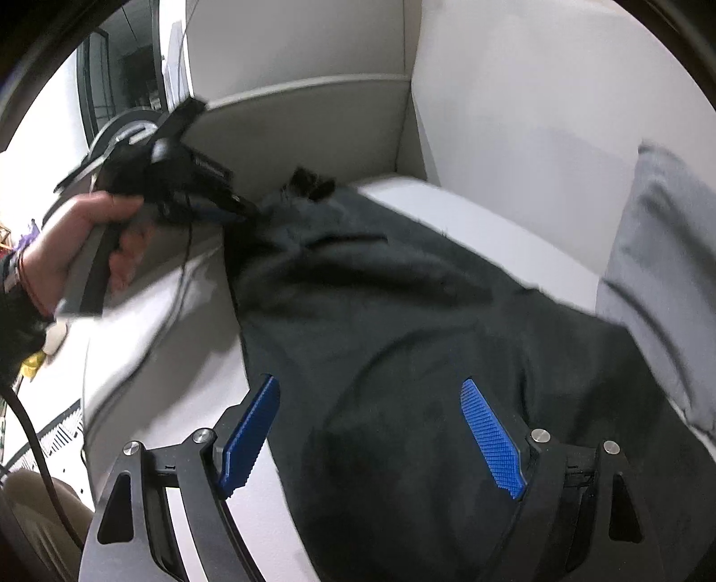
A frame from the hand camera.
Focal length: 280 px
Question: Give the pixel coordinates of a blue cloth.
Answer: No blue cloth in this image.

Question: camera to the surface at <284, 229> distance pls
Use meters.
Answer: About 0.316 m.

Question: Locate the dark pants and estimate the distance from the camera (meters).
Answer: <402, 313>, 0.242 m

